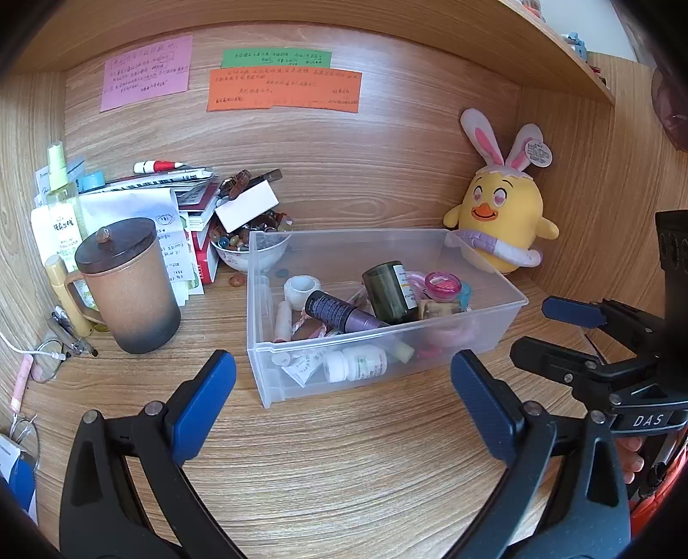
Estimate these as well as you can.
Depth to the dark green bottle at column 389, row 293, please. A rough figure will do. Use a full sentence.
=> The range from the camera to the dark green bottle at column 389, row 293 is 23 centimeters.
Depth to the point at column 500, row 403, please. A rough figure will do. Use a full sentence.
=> The range from the camera to the point at column 500, row 403 is 7 centimeters.
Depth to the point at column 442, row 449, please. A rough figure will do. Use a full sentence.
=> The range from the camera to the point at column 442, row 449 is 17 centimeters.
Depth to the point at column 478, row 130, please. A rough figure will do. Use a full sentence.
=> The range from the camera to the point at column 478, row 130 is 35 centimeters.
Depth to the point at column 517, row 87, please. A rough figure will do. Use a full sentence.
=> The range from the camera to the point at column 517, row 87 is 33 centimeters.
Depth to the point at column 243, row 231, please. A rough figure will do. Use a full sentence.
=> The range from the camera to the point at column 243, row 231 is 30 centimeters.
